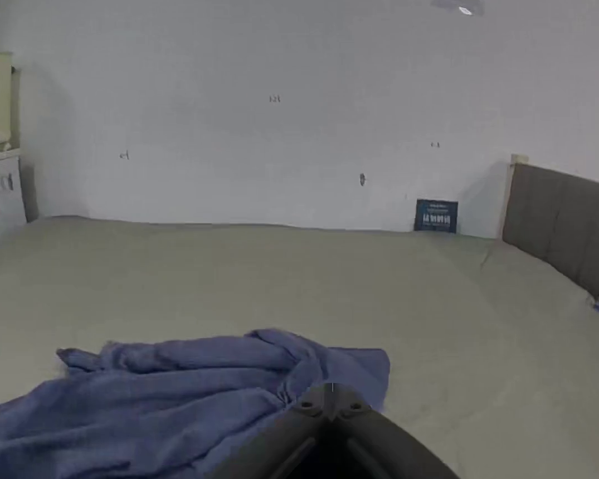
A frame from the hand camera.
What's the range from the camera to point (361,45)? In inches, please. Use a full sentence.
The distance from the camera to point (361,45) is 39.4 in.
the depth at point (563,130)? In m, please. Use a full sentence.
Point (563,130) is at a depth of 1.000 m.
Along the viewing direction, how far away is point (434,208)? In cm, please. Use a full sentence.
From the viewpoint of this photo, point (434,208) is 116.7 cm away.
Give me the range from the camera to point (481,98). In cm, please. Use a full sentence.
The estimated depth of point (481,98) from the camera is 101.3 cm.
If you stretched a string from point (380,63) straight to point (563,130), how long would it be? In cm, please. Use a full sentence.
The 3D distance between point (380,63) and point (563,130) comes to 86.2 cm.
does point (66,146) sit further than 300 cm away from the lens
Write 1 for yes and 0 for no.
0
